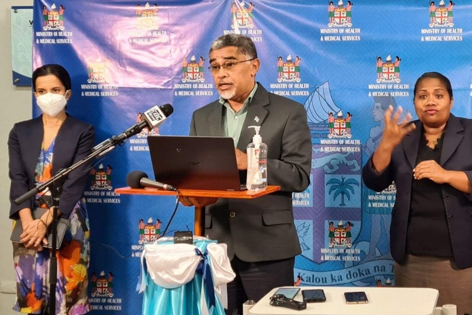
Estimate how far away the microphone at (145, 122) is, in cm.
272.5
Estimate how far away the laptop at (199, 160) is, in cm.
241.0
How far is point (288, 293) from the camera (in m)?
2.317
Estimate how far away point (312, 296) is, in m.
2.266
